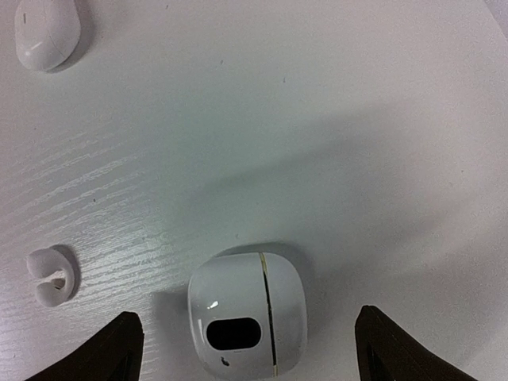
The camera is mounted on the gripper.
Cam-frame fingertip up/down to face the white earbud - Up
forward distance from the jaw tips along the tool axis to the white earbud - 0.6 inches
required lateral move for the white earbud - Left
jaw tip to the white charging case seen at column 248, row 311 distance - 0.4 inches
